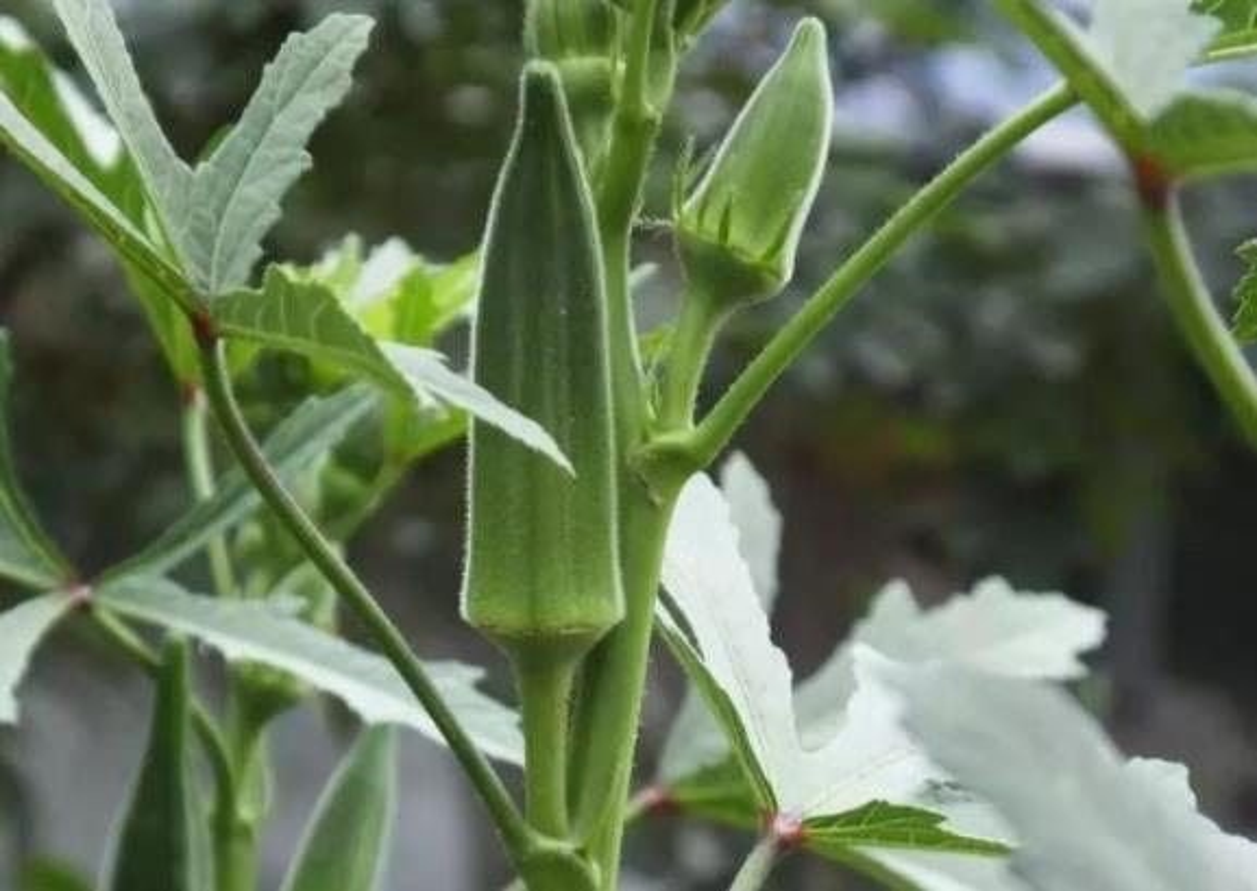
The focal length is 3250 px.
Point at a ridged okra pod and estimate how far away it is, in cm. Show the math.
Location: (552, 386)
Opposite edges: (543, 64), (543, 656)
Apparent size = 656 - 64 = 592 px
Actual size ~ 10.7 cm
Depth = focal length * actual size / apparent size = 3250 * 10.7 / 592 = 58.7 cm
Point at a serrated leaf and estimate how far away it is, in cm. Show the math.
Location: (321, 663)
Opposite edges: (103, 589), (521, 741)
Apparent size = sqrt((521 - 103)**2 + (741 - 589)**2) = 445 px
Actual size ~ 9.5 cm
Depth = focal length * actual size / apparent size = 3250 * 9.5 / 445 = 69.4 cm
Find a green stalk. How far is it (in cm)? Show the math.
Location: (358, 604)
Opposite edges: (201, 351), (528, 848)
Apparent size = sqrt((528 - 201)**2 + (848 - 351)**2) = 595 px
Actual size ~ 10.6 cm
Depth = focal length * actual size / apparent size = 3250 * 10.6 / 595 = 57.9 cm
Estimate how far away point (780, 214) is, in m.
0.608
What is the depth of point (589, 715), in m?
0.596
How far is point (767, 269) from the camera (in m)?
0.604
